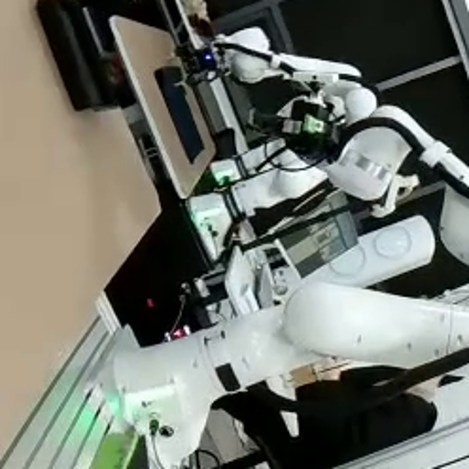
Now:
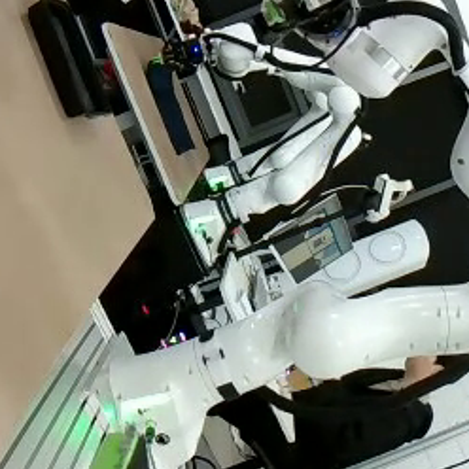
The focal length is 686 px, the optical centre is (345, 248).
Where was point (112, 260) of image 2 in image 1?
[118, 254]
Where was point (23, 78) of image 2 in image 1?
[31, 71]
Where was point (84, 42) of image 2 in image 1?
[91, 35]
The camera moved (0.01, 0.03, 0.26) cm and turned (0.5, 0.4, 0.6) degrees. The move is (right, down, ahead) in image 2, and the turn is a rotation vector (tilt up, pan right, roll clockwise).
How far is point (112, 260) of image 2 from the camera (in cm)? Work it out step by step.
In image 1: (118, 254)
Lens distortion: too large to triangulate
Depth by eye ≈ 82.9 cm
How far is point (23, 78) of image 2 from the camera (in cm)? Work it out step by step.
In image 1: (31, 71)
Lens distortion: too large to triangulate
Depth by eye ≈ 73.9 cm
